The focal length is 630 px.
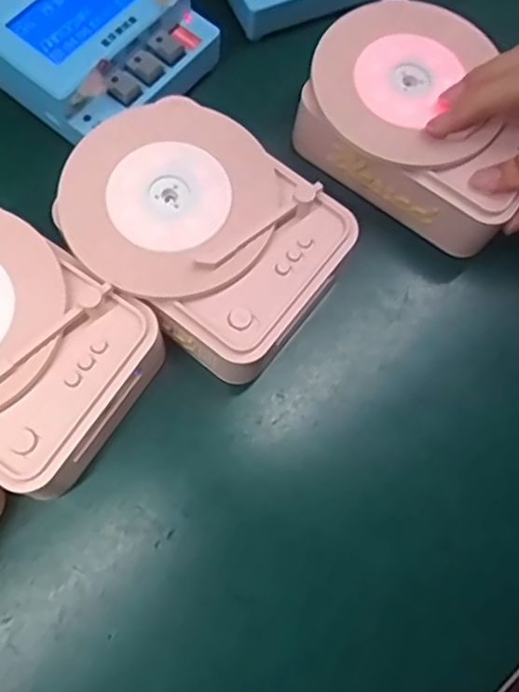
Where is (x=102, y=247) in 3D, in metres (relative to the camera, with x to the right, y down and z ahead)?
(-0.072, -0.045, 0.282)

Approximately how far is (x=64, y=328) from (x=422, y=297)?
8.06 inches

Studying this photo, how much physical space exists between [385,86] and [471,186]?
69mm

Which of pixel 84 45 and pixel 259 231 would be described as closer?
pixel 259 231

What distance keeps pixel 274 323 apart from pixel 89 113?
15.3cm

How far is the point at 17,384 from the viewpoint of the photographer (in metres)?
0.266

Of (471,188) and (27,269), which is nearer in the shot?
(27,269)

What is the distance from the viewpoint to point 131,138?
29.9cm

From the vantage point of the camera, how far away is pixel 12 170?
343 millimetres

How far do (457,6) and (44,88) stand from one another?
1.158ft

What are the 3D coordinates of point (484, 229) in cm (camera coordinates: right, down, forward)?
(11.3, -5.9, 31.7)

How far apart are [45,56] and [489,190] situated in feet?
0.777

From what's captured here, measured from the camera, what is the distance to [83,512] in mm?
298

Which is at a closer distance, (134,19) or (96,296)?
(96,296)

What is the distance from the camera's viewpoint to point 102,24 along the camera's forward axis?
0.325 metres

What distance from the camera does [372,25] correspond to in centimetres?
32.6

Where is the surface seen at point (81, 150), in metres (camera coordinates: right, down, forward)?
(-0.085, -0.094, 0.292)

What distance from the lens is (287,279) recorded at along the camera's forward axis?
294 mm

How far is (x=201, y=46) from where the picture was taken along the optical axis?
34.6cm

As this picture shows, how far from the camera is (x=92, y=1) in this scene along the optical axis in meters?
0.330

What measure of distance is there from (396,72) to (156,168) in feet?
0.449
